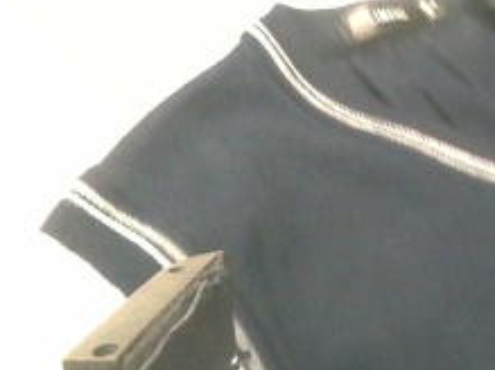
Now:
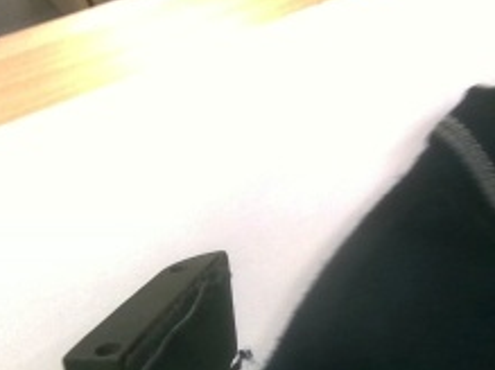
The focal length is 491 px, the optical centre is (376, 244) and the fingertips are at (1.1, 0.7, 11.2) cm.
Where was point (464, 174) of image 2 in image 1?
[273, 69]
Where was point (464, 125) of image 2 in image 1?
[273, 33]
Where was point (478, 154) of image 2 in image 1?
[280, 54]
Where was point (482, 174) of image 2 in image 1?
[289, 70]
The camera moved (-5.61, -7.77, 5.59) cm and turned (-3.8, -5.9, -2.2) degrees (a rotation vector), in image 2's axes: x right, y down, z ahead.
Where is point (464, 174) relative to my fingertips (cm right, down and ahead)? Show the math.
Match in image 1: (273, 69)
Lens distortion: small
Without the rotation = (273, 69) rotated by (3.8, 5.9, 2.2) degrees = (330, 31)
Parallax in y = 31 - 174 = -143 px
Pixels from centre = 31 - 244 = -213 px
Depth = (focal length * move down - pixels from centre * move ahead) / parallax = (491 * (-7.77) - (-213) * 5.59) / (-143) = (-3815.07 - (-1190.67)) / (-143) = -2624.4 / (-143) = 18.4 cm
Right of the camera = (x - centre x) * depth / focal length = (464 - 376) * 18.4 / 491 = 3.3 cm
Down from the camera = (y - centre y) * depth / focal length = (174 - 244) * 18.4 / 491 = -2.6 cm
From the fingertips = (right, down, depth) - fingertips = (3.3, -2.6, 18.4) - (1.1, 0.7, 11.2) = (2.2, -3.3, 7.2) cm
If I closed now, would that point be between the fingertips? no
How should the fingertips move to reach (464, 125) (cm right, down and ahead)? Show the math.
Match in image 1: (273, 33)
Lens distortion: small
Without the rotation = (273, 33) rotated by (3.8, 5.9, 2.2) degrees = (331, -6)
Parallax in x = 331 - 464 = -133 px
Pixels from centre = 331 - 376 = -45 px
Depth = (focal length * move right - pixels from centre * move ahead) / parallax = (491 * (-5.61) - (-45) * 5.59) / (-133) = (-2754.51 - (-251.55)) / (-133) = -2502.96 / (-133) = 18.8 cm
Right of the camera = (x - centre x) * depth / focal length = (464 - 376) * 18.8 / 491 = 3.4 cm
Down from the camera = (y - centre y) * depth / focal length = (125 - 244) * 18.8 / 491 = -4.6 cm
From the fingertips = (right, down, depth) - fingertips = (3.4, -4.6, 18.8) - (1.1, 0.7, 11.2) = (2.3, -5.3, 7.6) cm
If I closed now, would that point be between the fingertips? no
